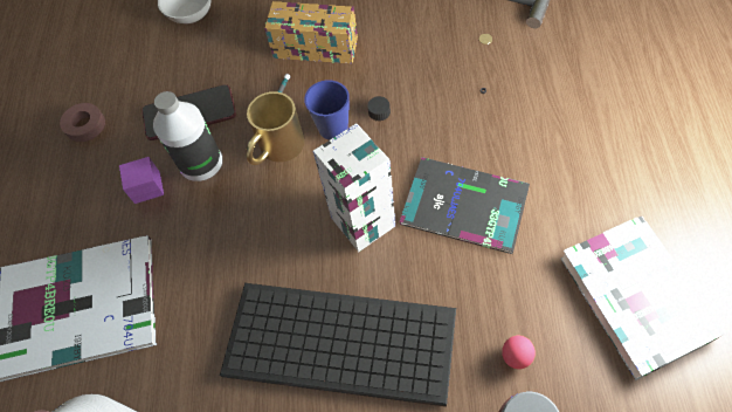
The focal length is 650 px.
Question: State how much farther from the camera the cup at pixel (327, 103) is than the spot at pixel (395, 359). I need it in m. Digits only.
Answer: 0.182

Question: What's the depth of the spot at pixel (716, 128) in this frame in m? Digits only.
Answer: 1.004

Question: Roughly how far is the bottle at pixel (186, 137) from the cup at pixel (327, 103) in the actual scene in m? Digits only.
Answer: 0.231

